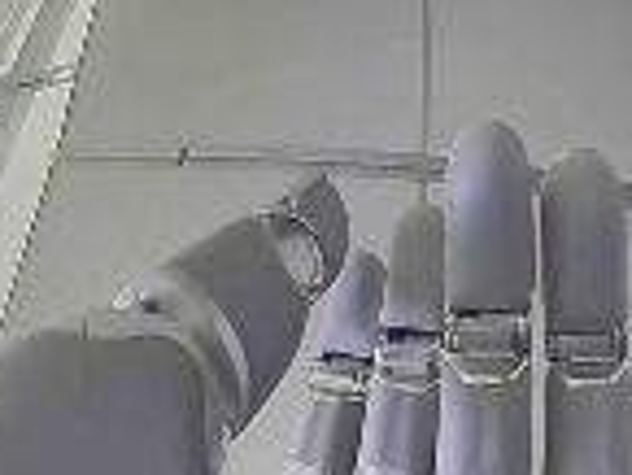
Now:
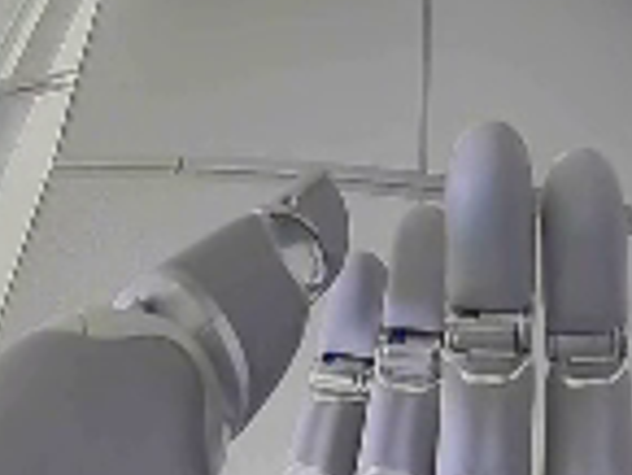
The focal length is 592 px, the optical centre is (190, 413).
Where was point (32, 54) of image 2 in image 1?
[31, 49]
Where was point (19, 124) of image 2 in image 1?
[19, 120]
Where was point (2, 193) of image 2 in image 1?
[4, 189]
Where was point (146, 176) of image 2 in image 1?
[148, 166]
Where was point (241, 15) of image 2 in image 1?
[240, 4]
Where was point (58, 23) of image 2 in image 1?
[57, 19]
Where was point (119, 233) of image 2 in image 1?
[123, 223]
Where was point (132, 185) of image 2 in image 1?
[135, 175]
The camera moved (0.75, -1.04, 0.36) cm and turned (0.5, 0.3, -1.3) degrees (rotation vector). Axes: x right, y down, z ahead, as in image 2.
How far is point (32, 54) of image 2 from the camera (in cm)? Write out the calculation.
In image 1: (31, 49)
Lens distortion: too large to triangulate
Estimated depth ≈ 202.8 cm
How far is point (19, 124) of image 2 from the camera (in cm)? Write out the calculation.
In image 1: (19, 120)
Lens distortion: too large to triangulate
Estimated depth ≈ 188.3 cm
